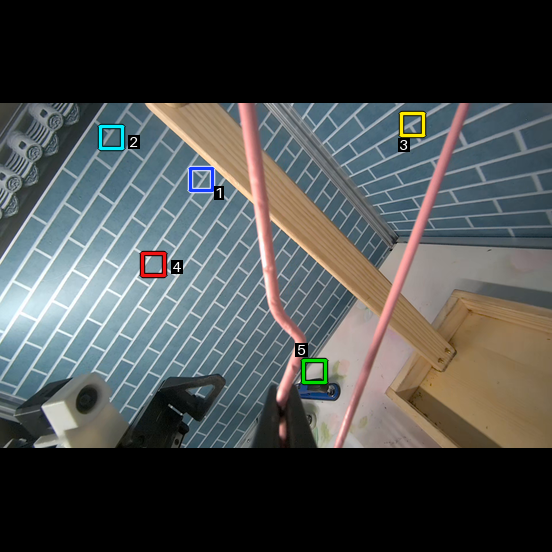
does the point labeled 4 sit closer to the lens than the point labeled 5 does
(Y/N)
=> Y.
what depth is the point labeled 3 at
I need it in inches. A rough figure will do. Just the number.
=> 14
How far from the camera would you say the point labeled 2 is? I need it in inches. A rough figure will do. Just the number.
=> 18
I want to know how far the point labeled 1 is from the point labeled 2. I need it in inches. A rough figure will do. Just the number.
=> 8
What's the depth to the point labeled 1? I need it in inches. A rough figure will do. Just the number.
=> 21
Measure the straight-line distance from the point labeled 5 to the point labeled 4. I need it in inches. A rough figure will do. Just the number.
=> 22
